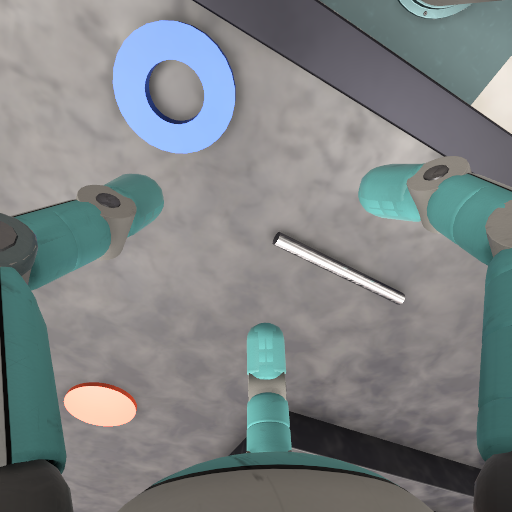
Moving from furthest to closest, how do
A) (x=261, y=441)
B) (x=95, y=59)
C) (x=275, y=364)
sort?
(x=95, y=59)
(x=275, y=364)
(x=261, y=441)

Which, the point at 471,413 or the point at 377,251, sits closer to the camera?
the point at 377,251

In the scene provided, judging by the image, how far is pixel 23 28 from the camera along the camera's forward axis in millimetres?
241

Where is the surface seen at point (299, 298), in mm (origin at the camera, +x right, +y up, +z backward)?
(49, -48, -385)

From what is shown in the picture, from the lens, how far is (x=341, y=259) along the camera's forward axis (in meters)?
0.35

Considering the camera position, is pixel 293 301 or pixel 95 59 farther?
pixel 293 301

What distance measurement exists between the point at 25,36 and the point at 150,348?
33.2 cm

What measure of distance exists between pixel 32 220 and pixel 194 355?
1.216 ft

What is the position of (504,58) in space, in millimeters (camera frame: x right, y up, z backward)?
(489, 389, -672)

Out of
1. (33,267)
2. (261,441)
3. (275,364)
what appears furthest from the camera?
(275,364)

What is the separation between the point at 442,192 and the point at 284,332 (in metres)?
0.33

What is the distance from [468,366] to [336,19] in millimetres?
442

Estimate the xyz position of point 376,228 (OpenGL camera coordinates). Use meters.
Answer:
(0.118, 0.027, -0.334)

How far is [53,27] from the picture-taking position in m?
0.24

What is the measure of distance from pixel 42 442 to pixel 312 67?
0.27 meters

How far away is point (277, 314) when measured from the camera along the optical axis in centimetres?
39.9

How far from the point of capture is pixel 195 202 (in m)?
0.32

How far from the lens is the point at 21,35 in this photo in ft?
0.80

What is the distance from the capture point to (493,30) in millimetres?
646

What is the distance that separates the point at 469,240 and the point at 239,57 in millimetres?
222

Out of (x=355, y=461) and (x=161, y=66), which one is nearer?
(x=161, y=66)

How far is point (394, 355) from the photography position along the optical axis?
1.446 feet

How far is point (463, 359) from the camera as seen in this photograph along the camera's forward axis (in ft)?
1.46
